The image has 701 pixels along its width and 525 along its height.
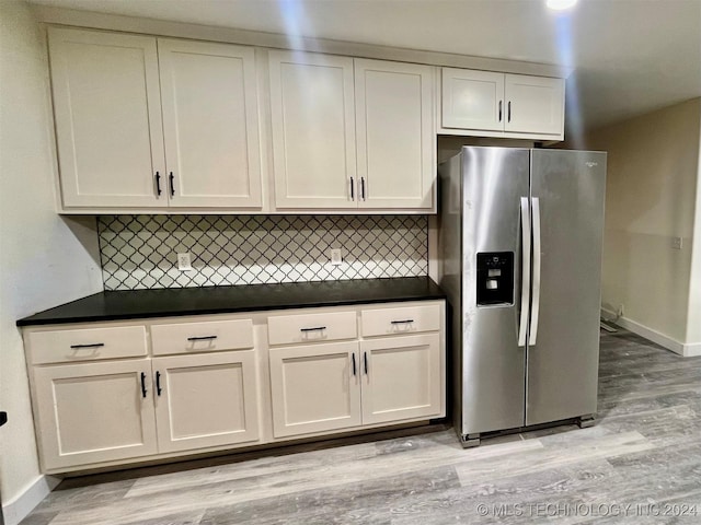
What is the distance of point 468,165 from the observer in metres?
1.73

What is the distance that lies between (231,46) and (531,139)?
1.98 m

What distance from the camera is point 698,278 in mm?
2898

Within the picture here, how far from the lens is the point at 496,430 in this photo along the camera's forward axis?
1.96 metres

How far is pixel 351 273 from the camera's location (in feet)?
7.79

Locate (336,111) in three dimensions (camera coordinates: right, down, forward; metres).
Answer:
(-0.08, -0.91, 1.93)

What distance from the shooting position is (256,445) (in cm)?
191

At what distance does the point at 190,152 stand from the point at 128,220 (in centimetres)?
68

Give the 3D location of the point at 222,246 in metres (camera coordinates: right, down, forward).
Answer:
(-0.87, -0.11, 2.19)

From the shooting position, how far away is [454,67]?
80.1 inches

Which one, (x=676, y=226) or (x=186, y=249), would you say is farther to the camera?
(x=676, y=226)

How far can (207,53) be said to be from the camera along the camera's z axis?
1764 mm

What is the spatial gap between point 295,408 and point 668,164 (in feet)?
12.9

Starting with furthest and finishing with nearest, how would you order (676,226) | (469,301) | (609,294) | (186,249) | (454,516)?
(609,294)
(676,226)
(186,249)
(469,301)
(454,516)

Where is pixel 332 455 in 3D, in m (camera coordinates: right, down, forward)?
(-0.11, 1.14, 1.89)

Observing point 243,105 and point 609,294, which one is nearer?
point 243,105

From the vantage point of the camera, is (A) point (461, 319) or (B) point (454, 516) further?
(A) point (461, 319)

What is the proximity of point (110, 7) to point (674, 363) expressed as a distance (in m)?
4.75

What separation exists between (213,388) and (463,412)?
1.43m

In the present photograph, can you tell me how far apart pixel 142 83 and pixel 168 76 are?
135 mm

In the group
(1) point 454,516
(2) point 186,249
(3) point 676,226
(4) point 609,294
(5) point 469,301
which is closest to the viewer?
(1) point 454,516

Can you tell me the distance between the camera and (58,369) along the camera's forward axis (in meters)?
1.57

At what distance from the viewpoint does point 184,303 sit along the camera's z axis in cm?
179
